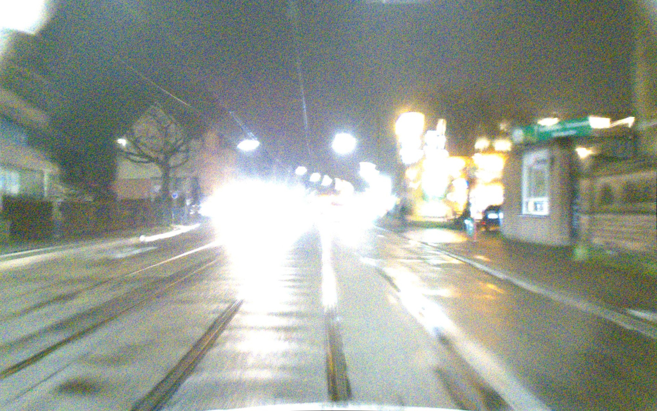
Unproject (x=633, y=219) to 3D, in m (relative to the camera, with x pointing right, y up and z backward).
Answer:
(6.47, -0.36, -11.93)

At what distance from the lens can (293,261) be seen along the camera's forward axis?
606 inches

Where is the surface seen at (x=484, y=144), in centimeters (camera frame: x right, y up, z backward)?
(918, 336, -3375)

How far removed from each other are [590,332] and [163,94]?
90.3 ft

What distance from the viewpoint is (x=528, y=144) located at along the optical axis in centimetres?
2178

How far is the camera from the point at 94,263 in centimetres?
1553

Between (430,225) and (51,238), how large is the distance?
2251 centimetres

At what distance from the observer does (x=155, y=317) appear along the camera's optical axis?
767cm

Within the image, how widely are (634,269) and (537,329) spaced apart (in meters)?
5.91

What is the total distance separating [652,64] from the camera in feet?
39.2

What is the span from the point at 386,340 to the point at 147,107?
91.4ft

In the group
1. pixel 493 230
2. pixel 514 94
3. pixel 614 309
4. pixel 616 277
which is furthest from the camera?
pixel 514 94

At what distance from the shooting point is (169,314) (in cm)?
783

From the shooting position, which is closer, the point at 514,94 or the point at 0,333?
the point at 0,333

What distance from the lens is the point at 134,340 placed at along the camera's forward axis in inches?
254

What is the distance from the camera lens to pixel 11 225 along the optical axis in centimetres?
2391

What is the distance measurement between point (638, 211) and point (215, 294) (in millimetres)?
9031

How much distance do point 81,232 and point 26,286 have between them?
21246 millimetres

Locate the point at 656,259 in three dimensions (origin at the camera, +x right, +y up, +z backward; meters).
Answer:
(6.48, -1.10, -11.11)

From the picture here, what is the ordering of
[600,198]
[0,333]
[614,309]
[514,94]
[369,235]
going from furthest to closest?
[369,235]
[514,94]
[600,198]
[614,309]
[0,333]

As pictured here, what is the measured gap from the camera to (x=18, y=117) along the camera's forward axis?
128 ft

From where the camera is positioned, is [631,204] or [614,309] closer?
[614,309]
